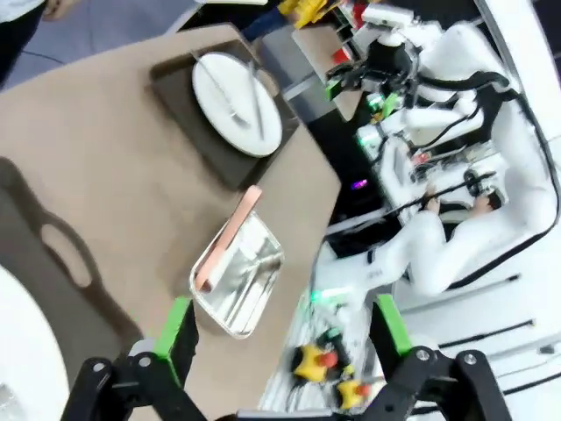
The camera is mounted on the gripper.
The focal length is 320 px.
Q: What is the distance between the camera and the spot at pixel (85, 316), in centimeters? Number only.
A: 29.8
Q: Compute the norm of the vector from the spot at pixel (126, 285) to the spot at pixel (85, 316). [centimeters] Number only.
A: 7.1
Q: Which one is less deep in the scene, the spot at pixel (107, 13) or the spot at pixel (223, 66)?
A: spot at pixel (223, 66)
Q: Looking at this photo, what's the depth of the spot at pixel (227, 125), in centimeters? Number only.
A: 60.7
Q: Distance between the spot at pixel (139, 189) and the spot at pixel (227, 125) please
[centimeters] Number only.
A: 25.1
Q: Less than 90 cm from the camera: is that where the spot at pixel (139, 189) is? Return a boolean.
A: True
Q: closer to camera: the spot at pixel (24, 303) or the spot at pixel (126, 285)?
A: spot at pixel (24, 303)
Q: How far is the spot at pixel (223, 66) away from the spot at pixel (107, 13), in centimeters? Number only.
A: 153.9
